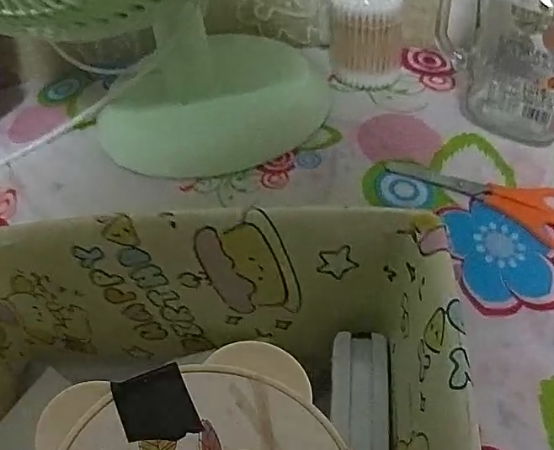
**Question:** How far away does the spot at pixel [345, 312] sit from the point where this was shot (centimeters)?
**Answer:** 18.8 cm

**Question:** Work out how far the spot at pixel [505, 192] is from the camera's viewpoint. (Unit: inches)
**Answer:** 12.0 in

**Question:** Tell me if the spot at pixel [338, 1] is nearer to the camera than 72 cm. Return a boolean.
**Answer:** True

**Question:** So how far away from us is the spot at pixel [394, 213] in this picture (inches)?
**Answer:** 6.4 in

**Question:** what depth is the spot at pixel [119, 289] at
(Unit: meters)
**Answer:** 0.185 m

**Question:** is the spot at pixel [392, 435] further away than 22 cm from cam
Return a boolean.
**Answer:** False

